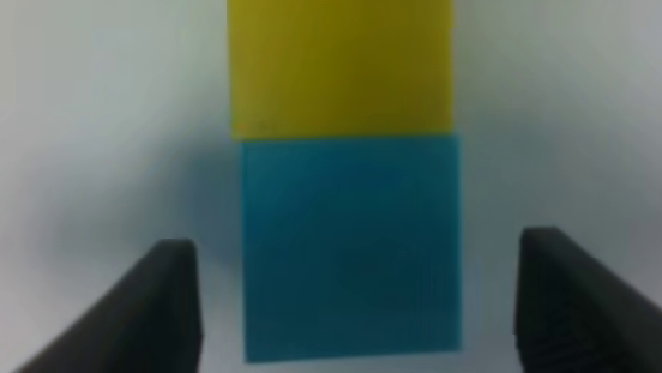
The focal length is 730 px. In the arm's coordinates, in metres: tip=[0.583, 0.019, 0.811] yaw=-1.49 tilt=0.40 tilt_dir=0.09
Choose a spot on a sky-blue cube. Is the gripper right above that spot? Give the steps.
Sky-blue cube: at (351, 244)
Spot straight below the gripper: (338, 259)
Offset right in the picture ~ 0.002 m
Offset up in the picture ~ 0.002 m
Picture right, in the arm's axes = (cos(yaw), sin(yaw)) = (cos(-1.49), sin(-1.49)) = (0.081, -0.997)
Picture up, in the arm's axes = (-sin(yaw), cos(yaw)) = (0.997, 0.081)
Move = offset right * picture right + offset up * picture up = 0.002 * (0.081, -0.997) + 0.002 * (0.997, 0.081) = (0.002, -0.002) m
New position = tip + move = (0.583, 0.019) + (0.002, -0.002) = (0.585, 0.017) m
Length of the move = sqrt(0.002**2 + (-0.002)**2) = 0.003 m
Lined up (within 0.02 m)? 0.003 < 0.02, so yes
